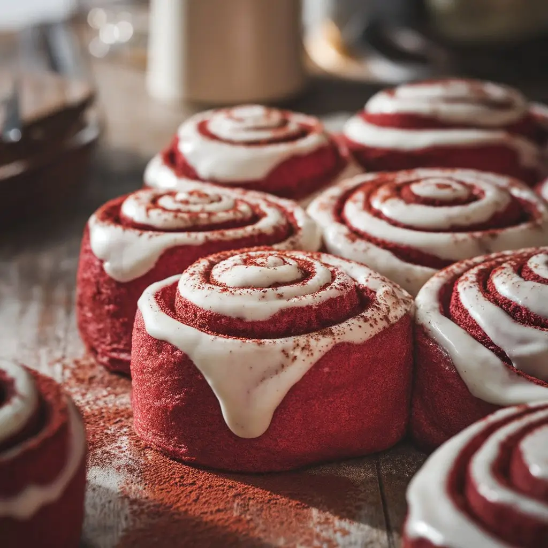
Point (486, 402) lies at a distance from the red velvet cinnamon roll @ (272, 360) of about 0.069 m.
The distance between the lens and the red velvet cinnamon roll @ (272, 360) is 0.373 m.
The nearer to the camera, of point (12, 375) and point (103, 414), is point (12, 375).
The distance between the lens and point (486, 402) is 0.381 m.
